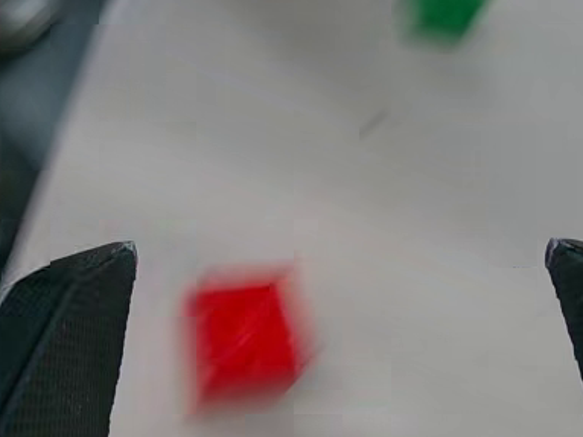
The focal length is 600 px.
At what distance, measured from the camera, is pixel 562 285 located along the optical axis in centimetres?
9.9

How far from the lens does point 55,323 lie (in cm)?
6.9

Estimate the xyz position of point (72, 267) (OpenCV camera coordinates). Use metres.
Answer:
(-0.030, 0.007, 0.083)

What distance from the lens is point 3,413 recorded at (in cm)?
5.8

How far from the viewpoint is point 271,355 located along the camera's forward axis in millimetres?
167

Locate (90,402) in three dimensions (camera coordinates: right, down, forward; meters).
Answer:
(-0.026, 0.024, 0.080)

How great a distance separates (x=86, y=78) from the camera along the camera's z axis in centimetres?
25.5

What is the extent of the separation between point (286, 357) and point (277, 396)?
0.82 inches

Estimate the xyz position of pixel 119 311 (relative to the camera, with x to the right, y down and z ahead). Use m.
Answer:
(-0.027, 0.015, 0.095)

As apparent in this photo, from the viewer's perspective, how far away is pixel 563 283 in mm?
98

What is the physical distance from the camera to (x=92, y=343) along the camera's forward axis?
0.265 feet

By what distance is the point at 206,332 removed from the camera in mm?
168

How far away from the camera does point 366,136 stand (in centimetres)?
27.1
